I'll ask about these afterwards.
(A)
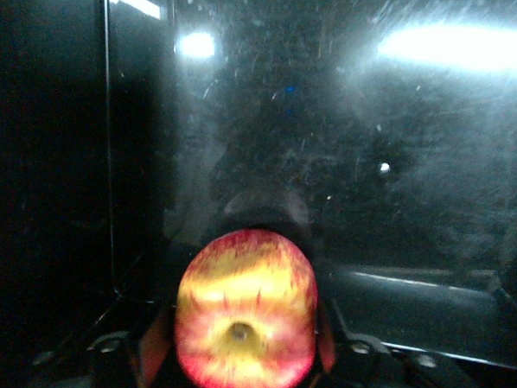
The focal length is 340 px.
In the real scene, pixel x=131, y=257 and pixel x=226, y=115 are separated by 10.9cm, point to point.
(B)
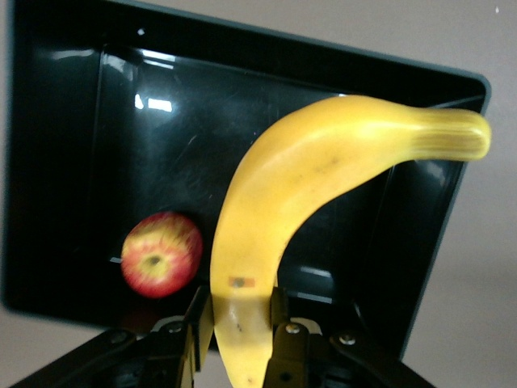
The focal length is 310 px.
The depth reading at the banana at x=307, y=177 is 11.8cm.
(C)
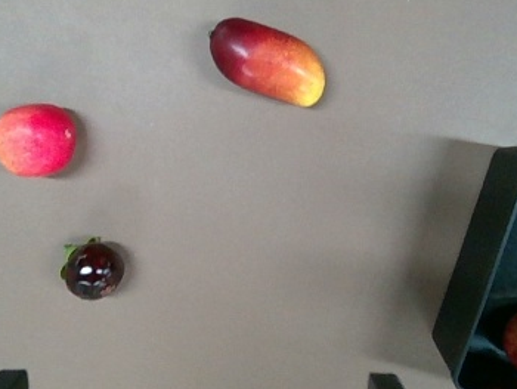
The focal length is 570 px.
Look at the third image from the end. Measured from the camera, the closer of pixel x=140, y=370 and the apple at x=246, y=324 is pixel x=140, y=370.
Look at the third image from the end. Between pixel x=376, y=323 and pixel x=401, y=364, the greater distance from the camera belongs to pixel x=376, y=323.
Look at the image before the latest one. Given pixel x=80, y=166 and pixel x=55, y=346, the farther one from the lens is pixel x=55, y=346.
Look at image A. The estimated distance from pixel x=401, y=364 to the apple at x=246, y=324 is 5.8cm.
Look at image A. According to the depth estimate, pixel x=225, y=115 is 17.4cm from the camera.
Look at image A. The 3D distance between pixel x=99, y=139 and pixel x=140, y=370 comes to 12.3cm.
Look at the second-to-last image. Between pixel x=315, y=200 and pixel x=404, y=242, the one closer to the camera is pixel x=315, y=200.
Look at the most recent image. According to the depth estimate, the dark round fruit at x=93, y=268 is 57.4cm from the camera.
